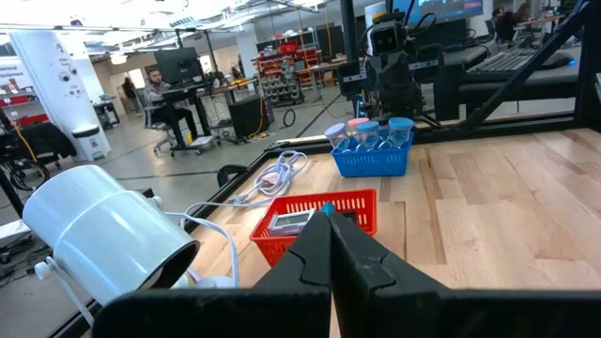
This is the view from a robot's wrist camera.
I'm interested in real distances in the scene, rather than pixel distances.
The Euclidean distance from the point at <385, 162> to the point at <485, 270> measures 11.4 in.
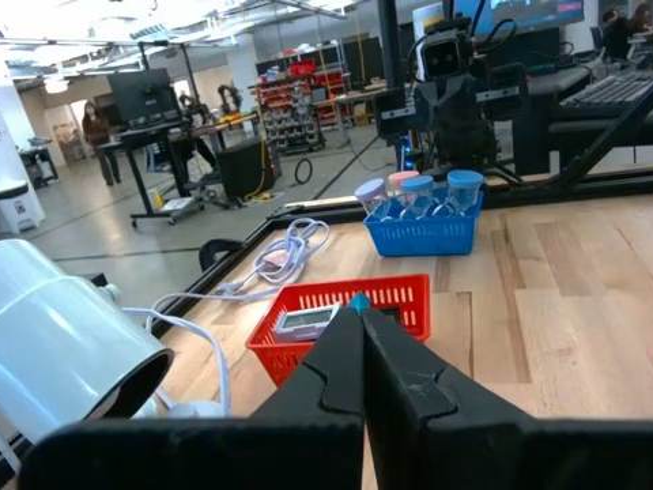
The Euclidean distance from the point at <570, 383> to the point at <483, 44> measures 34.4 in.
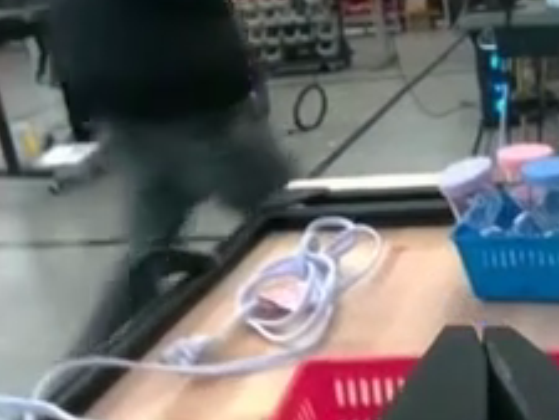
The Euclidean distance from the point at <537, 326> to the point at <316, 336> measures 6.4 in.
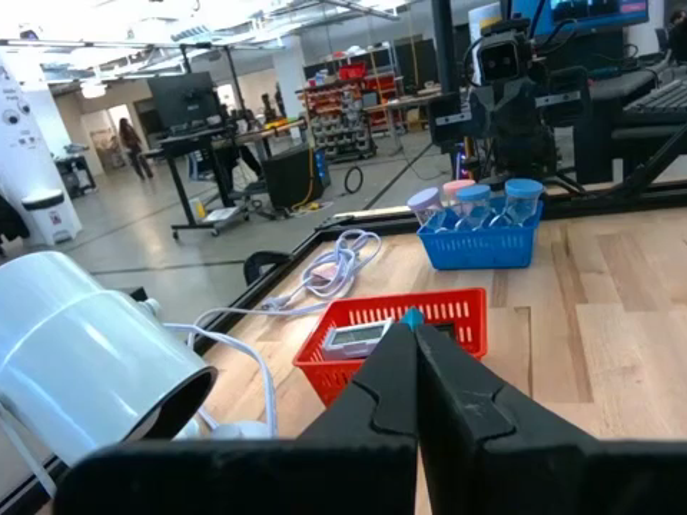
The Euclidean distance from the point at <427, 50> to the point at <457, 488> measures 209.9 in.
